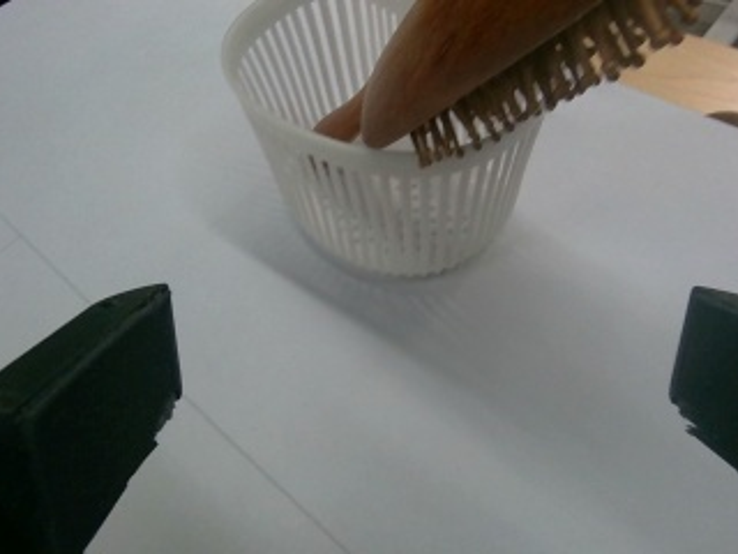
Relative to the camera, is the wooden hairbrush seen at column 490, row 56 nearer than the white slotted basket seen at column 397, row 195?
Yes

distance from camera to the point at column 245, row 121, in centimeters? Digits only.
32.9

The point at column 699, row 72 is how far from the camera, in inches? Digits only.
12.8

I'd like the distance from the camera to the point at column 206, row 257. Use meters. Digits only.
0.275

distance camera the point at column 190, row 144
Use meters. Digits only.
0.323

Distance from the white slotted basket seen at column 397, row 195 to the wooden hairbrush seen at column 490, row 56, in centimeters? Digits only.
8.2

